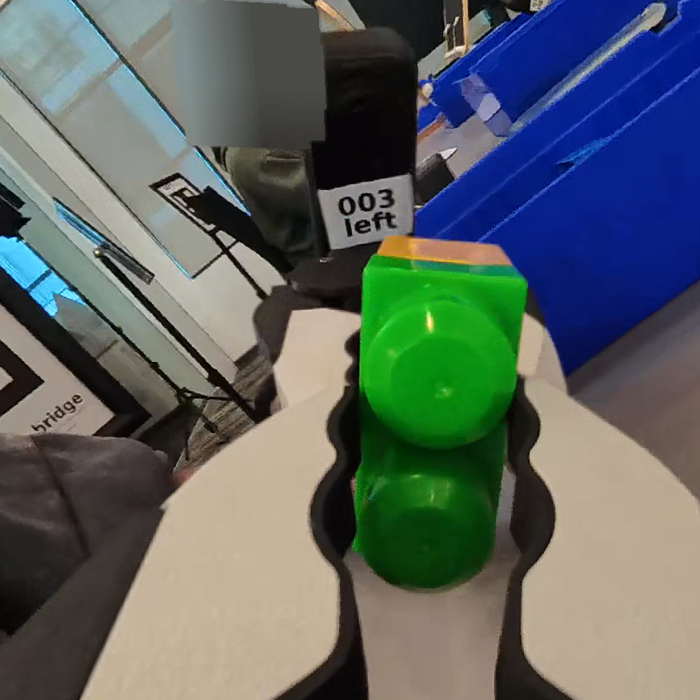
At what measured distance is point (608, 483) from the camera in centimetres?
9.2

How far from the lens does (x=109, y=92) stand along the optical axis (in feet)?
16.550

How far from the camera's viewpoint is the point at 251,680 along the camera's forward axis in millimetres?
67

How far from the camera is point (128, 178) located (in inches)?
205.00

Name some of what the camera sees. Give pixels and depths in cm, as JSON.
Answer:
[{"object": "green block", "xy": [436, 420], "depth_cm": 11.6}]

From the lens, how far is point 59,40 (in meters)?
4.950
